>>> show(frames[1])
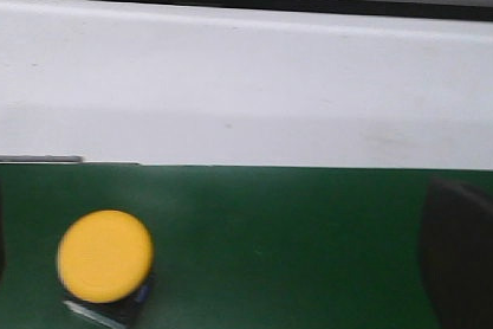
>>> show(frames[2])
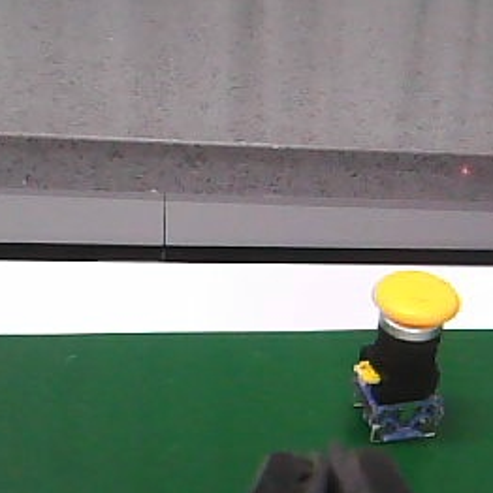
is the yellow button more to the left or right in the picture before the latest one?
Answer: left
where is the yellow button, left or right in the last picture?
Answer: right
